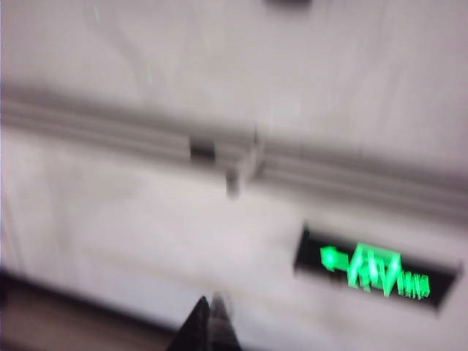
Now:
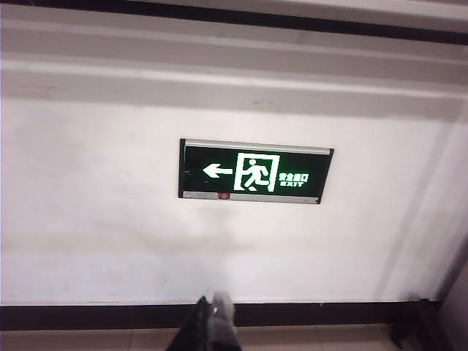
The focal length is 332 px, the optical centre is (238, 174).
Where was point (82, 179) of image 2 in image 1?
[216, 232]
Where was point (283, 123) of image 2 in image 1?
[412, 228]
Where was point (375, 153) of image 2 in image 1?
out of view
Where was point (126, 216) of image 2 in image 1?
[243, 268]
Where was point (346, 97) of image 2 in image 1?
out of view
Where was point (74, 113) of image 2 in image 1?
[223, 183]
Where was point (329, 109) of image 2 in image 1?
[467, 225]
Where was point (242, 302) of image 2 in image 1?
out of view
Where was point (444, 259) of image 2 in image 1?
out of view
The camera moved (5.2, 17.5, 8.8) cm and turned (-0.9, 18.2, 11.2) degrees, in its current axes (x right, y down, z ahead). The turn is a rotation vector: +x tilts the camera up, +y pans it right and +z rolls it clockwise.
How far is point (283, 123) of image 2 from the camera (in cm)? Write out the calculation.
Same point in image 1: (412, 228)
Lens distortion: small
With the camera's turn undone = (412, 228) rotated by (0.9, -18.2, -11.2) degrees = (299, 196)
Parallax in y = 196 - 123 = 73 px
Pixels from centre = 196 - 174 = 22 px
Depth = (focal length · move down - pixels from centre · move ahead) / parallax = (332 · 17.5 - 22 · 8.8) / 73 = (5810 - 193.6) / 73 = 5616.4 / 73 = 76.9 cm
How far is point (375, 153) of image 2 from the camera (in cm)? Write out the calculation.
Same point in image 1: out of view, so can't triangulate
Depth ≈ 84.0 cm
